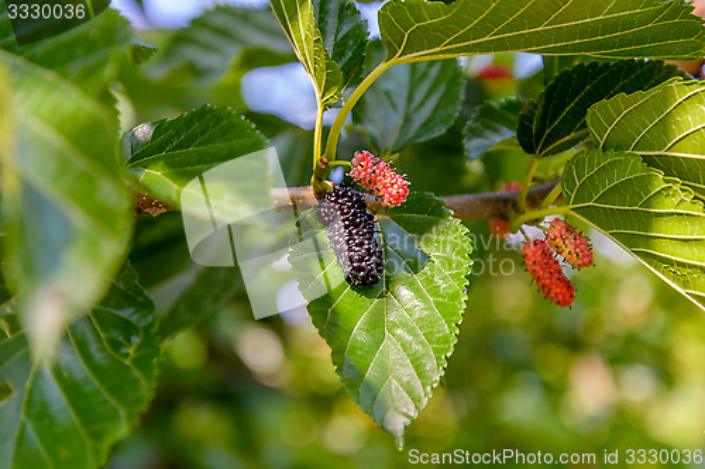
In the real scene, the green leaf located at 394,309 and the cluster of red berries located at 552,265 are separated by 0.054 m, point to point.
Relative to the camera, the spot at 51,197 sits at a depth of 0.108 m.
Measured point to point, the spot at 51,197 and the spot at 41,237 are 0.006 m apart.
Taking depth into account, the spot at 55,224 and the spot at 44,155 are 0.011 m apart.
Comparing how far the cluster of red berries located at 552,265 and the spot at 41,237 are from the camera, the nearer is the spot at 41,237.
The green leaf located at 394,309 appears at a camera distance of 0.191 m.
